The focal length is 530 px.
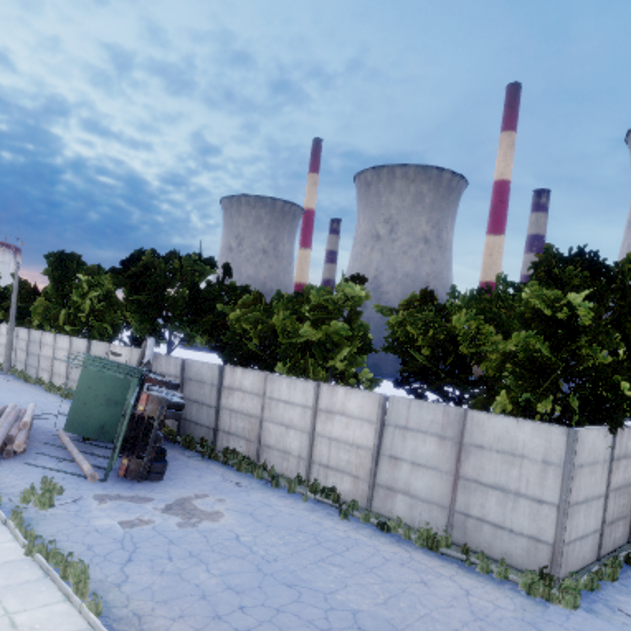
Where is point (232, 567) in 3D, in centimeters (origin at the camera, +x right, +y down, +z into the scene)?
(-183, 553, 1100)

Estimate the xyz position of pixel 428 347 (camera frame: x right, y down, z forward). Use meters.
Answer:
(4.34, 1.38, 21.05)

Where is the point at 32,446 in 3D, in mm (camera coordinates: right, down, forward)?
(-10714, 5015, 18795)

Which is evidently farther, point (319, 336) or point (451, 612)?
point (319, 336)

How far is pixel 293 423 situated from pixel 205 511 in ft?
18.1

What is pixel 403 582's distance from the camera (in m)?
11.5

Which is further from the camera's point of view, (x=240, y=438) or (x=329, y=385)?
(x=240, y=438)

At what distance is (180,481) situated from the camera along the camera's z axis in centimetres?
1693

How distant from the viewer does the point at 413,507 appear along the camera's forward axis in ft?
50.7

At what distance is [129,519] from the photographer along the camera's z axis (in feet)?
42.4

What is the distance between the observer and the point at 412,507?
15.5 meters

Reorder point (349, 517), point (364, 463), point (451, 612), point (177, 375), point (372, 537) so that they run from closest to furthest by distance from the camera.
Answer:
point (451, 612)
point (372, 537)
point (349, 517)
point (364, 463)
point (177, 375)

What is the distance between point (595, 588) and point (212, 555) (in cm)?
913

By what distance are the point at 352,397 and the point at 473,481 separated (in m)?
4.71

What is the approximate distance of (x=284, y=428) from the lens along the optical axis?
63.7 ft

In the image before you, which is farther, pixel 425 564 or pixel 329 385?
pixel 329 385

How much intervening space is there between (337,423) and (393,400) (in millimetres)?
2254

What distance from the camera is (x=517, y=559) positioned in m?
13.3

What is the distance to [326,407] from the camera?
18217 millimetres

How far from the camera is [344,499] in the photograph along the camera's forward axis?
17154 millimetres

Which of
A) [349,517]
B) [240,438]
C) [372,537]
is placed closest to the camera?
[372,537]

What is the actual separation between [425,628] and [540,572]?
14.4 ft

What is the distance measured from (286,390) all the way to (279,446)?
214 cm
